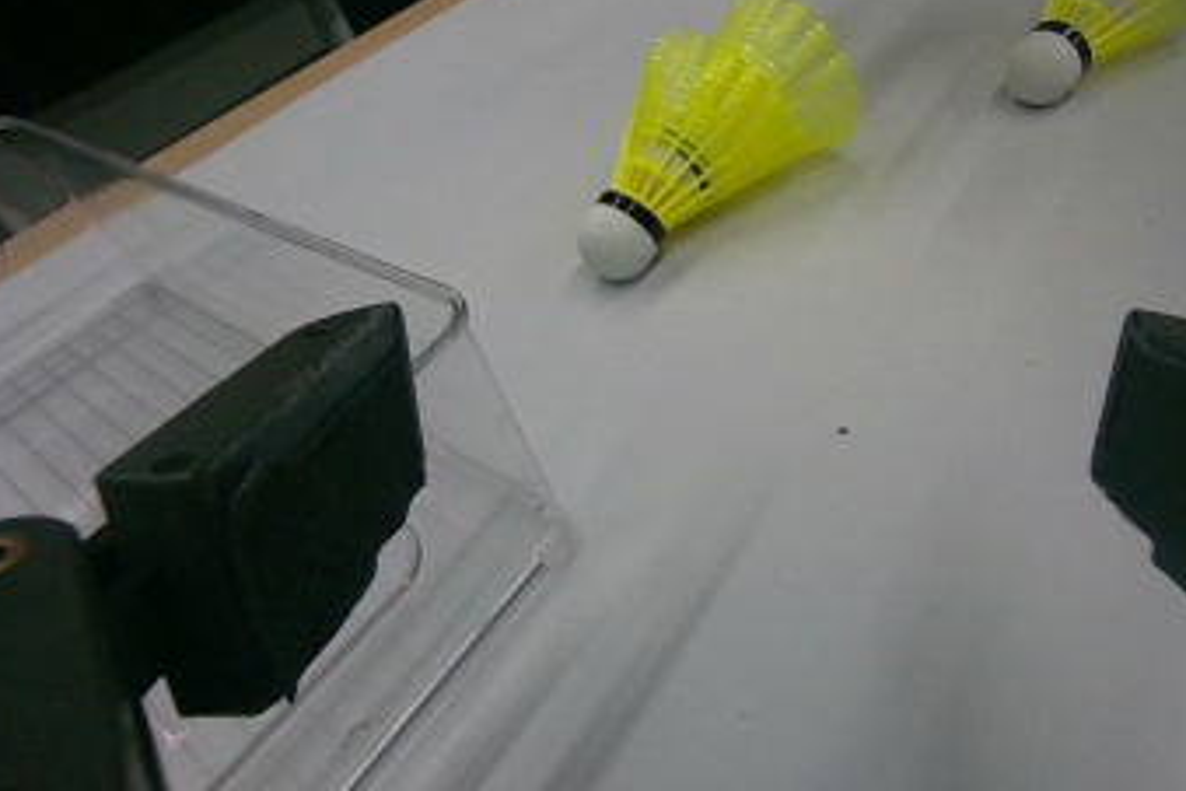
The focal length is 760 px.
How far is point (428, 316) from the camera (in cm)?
15.6
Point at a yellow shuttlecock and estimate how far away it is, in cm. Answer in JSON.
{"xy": [746, 92], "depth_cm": 25.8}
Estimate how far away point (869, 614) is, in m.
0.166
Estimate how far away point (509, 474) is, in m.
0.175
